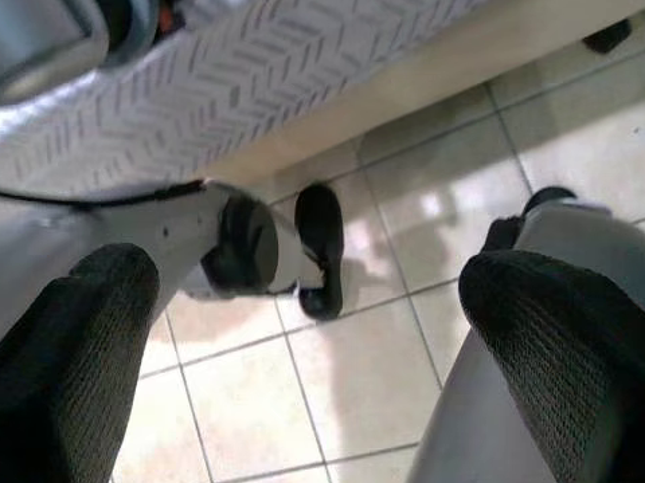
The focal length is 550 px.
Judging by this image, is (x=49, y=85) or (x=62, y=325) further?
(x=49, y=85)

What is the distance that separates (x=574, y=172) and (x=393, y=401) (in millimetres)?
352

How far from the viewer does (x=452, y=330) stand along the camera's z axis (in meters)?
0.679

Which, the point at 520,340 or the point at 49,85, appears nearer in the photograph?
the point at 520,340

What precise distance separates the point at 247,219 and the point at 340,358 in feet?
1.253

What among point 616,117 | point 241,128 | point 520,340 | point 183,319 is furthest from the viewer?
point 183,319

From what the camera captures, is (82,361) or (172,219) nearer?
(82,361)

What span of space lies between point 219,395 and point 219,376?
0.027m

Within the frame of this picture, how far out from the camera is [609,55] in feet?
2.065

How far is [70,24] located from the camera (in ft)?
0.656

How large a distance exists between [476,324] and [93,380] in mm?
69

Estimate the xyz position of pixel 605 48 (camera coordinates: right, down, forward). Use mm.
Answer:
(317, -217, 626)

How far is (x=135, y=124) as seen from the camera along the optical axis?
0.391m

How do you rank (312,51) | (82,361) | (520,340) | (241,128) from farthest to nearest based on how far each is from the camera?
1. (241,128)
2. (312,51)
3. (520,340)
4. (82,361)

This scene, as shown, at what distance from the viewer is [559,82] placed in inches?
25.12

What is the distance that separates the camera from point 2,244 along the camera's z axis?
0.219 metres

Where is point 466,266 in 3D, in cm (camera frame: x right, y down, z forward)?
(2.8, 0.5, 10.9)

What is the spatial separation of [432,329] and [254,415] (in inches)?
10.98

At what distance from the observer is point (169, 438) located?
0.808m

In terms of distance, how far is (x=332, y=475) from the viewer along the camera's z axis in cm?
73.1

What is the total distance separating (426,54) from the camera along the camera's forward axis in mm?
447

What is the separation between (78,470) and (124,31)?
0.223 m

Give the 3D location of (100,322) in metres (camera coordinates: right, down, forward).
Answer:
(-0.031, 0.011, 0.075)
